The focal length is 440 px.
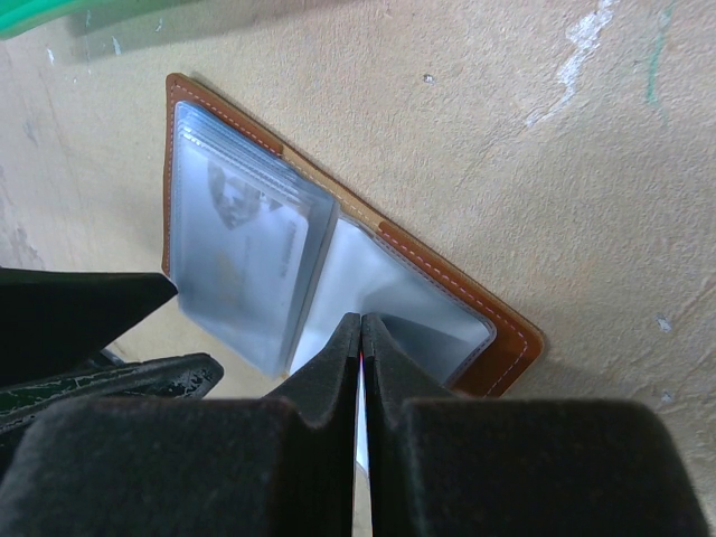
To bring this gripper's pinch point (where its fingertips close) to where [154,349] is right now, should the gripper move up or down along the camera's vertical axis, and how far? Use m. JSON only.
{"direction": "down", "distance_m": 0.036}

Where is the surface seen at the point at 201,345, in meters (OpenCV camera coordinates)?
(-0.094, 0.041, 0.252)

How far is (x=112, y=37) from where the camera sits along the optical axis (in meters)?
0.186

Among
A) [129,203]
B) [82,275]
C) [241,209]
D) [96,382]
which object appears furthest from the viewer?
[129,203]

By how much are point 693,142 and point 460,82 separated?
5.0 centimetres

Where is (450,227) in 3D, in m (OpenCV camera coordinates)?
(0.024, -0.013, 0.122)

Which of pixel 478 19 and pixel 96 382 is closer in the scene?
pixel 478 19

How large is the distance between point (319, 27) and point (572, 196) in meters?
0.082

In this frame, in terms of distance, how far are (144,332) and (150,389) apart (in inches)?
7.29

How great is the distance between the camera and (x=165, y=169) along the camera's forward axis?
18.7cm

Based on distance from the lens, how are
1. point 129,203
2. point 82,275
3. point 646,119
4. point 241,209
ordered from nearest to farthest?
point 646,119
point 241,209
point 82,275
point 129,203

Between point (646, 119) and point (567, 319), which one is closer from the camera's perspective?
point (646, 119)

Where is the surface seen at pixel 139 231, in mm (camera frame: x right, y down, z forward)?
(-126, -24, 243)

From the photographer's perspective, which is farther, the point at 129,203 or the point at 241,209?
the point at 129,203

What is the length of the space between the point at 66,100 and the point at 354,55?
0.200 m

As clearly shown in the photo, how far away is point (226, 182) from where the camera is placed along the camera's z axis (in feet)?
0.482

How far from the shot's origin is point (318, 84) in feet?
0.427

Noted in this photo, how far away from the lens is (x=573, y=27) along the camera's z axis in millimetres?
87

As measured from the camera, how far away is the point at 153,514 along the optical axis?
0.096 feet

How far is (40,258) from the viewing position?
389 mm

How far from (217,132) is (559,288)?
0.119 meters

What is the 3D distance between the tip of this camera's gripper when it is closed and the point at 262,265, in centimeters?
4.1

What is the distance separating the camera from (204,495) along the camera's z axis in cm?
3.0

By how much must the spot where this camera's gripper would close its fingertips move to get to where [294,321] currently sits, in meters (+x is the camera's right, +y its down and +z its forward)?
(-0.026, 0.002, 0.021)

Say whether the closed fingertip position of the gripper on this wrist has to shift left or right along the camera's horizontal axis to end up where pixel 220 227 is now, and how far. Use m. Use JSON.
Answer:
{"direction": "left", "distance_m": 0.051}

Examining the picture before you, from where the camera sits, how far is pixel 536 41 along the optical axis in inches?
3.62
